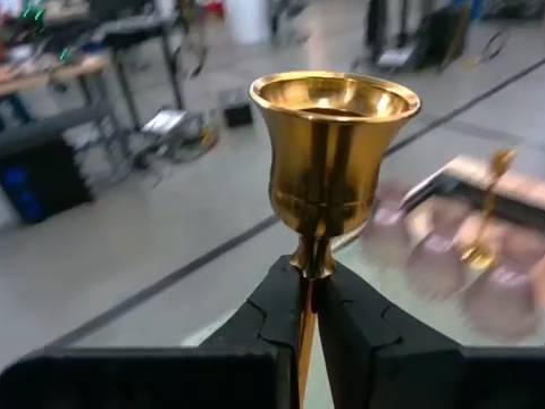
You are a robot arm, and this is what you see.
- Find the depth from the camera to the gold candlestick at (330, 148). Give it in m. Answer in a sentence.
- The estimated depth of the gold candlestick at (330, 148) from the camera is 0.08m.
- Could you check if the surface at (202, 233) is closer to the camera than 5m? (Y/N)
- Y
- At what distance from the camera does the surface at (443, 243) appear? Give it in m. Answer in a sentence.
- The estimated depth of the surface at (443, 243) from the camera is 0.38m.
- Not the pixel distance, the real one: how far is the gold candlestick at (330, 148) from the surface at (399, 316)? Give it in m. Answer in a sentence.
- The gold candlestick at (330, 148) and the surface at (399, 316) sit about 0.04m from each other.
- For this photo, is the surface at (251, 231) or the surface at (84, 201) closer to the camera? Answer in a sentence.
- Of the surface at (251, 231) and the surface at (84, 201), nearest the camera position is the surface at (251, 231).
